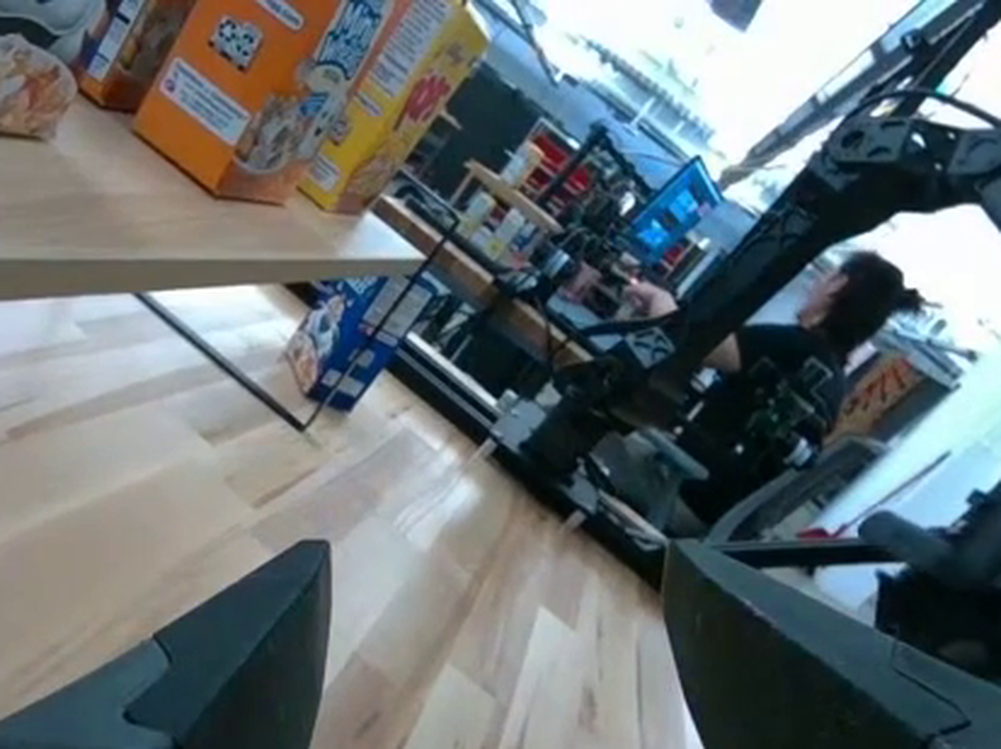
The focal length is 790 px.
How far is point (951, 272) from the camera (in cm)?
394.2
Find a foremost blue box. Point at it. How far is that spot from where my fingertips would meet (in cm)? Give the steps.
Where the fingertips would meet: at (509, 580), depth: about 11.0 cm
Foremost blue box: at (338, 352), depth: about 58.7 cm
Forward = object depth - fingertip depth = 58.7 - 11.0 = 47.7 cm
Right of the fingertips: about -8.3 cm
Down from the fingertips: about -8.6 cm
Distance = sqrt(forward^2 + right^2 + down^2) = sqrt(47.7^2 + (-8.3)^2 + (-8.6)^2) = 49.2 cm
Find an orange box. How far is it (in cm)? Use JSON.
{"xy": [122, 64], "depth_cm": 28.7}
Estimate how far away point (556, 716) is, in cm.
45.8
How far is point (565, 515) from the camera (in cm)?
75.7
